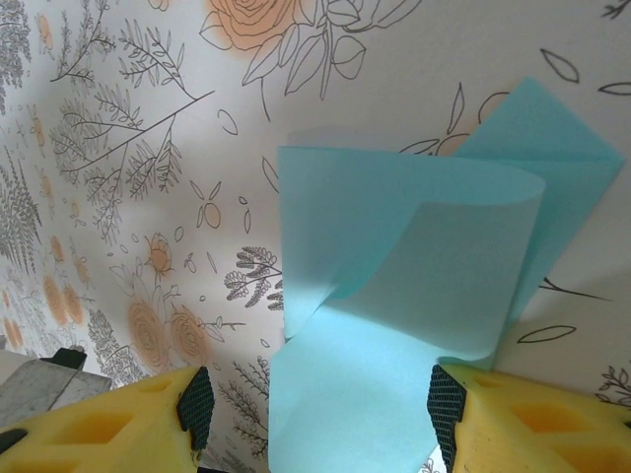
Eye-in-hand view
Relative to the jaws, the side-to-side position of the blue paper located at 412,253 is 2.0 centimeters to the right.
The image puts the blue paper located at 412,253 at a depth of 8.7 centimeters.
The gripper-frame vertical offset from the gripper line to the blue paper located at 412,253 comes out to 3.1 centimeters up.
